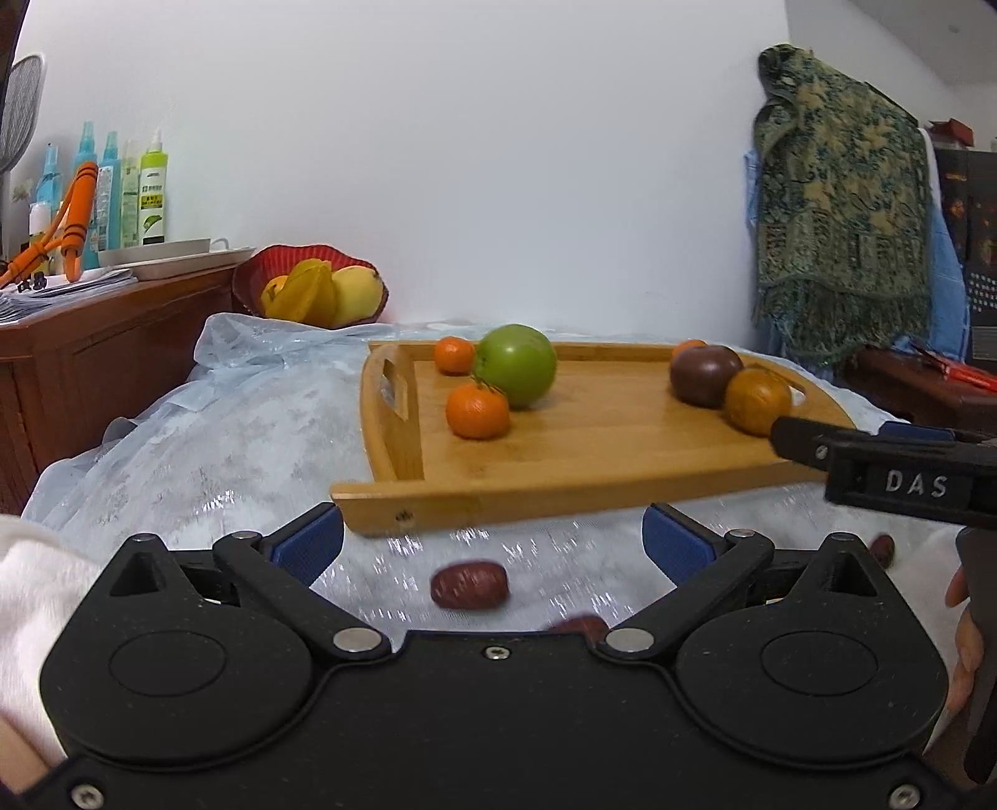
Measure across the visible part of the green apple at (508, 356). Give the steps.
Actual size ≈ 5.8 cm
Edges: (484, 337), (549, 388)
Apparent size = √((549 - 484)² + (388 - 337)²) = 83 px
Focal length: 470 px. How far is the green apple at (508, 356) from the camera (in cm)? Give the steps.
Distance from the camera = focal length × actual size / apparent size = 470 × 5.8 / 83 = 32.8 cm
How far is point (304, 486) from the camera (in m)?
0.24
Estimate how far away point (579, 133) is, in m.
0.71
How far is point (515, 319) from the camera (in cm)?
80.3
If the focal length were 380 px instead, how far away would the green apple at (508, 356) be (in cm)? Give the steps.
Distance from the camera = focal length × actual size / apparent size = 380 × 5.8 / 83 = 26.6 cm
